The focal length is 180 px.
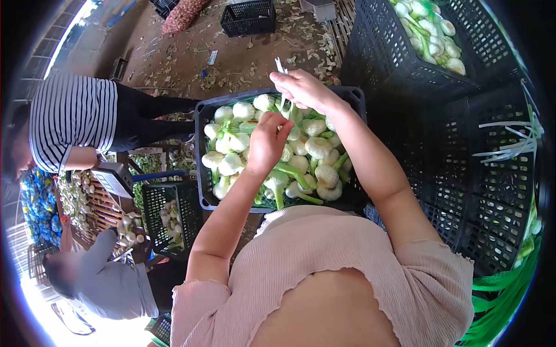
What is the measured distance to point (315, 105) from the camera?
9.98 inches

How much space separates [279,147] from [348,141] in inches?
4.74

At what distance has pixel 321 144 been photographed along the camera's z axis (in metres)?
0.382

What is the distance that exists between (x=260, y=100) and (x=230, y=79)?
1.253 metres

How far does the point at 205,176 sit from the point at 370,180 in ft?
1.332

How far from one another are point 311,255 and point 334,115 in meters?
0.205

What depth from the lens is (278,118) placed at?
0.310 m

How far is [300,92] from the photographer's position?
0.247 metres

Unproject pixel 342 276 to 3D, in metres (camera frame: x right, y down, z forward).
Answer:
(0.077, 0.111, 0.172)

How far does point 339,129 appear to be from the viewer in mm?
268

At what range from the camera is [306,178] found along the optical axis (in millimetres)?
440

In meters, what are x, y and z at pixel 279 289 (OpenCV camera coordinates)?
(0.005, 0.128, 0.182)

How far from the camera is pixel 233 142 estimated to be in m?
0.424

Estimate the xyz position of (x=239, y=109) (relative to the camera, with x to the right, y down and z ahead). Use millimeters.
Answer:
(-93, -181, 431)

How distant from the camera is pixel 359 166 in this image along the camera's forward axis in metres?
0.281

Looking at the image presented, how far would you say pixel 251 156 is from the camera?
0.318m

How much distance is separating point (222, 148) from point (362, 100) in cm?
36.2
